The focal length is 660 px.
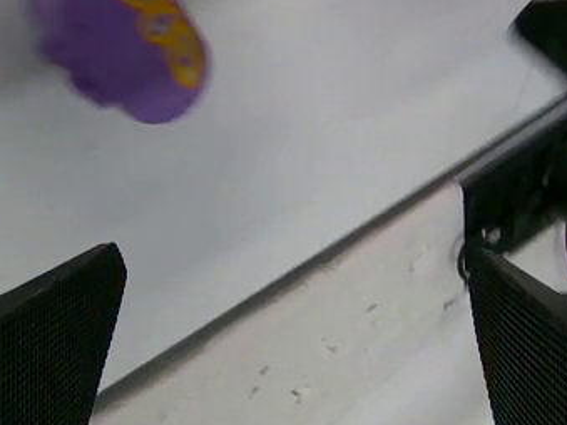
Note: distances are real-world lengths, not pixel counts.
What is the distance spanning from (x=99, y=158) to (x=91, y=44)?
6.1 centimetres

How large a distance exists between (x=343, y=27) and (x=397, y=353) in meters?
0.228

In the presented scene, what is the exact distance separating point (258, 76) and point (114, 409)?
0.161 metres

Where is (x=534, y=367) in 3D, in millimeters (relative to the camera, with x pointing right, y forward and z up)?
(40, 104, -25)

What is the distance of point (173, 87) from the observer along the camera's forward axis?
22.1 centimetres

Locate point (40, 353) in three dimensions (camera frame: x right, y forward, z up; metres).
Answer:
(-0.040, 0.111, -0.023)

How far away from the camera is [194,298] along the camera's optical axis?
30.8cm

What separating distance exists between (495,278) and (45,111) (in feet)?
0.560

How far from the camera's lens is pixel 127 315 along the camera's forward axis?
289mm

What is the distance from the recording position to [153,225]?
10.96 inches

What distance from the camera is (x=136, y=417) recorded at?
308mm

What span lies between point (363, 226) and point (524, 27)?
0.216 metres

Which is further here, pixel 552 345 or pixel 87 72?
pixel 87 72

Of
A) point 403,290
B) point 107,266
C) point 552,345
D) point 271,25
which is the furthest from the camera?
point 403,290

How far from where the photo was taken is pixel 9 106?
224mm

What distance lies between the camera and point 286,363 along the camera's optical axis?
0.359 metres

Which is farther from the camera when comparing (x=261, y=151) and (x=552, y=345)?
(x=261, y=151)

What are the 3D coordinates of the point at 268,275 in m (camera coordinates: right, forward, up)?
(-0.007, 0.332, -0.031)

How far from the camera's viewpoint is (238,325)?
1.076 ft

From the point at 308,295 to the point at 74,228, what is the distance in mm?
137

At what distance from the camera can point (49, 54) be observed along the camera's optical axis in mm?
215

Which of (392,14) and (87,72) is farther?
(392,14)

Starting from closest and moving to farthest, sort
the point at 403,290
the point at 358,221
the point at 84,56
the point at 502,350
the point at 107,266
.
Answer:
the point at 502,350 < the point at 107,266 < the point at 84,56 < the point at 358,221 < the point at 403,290
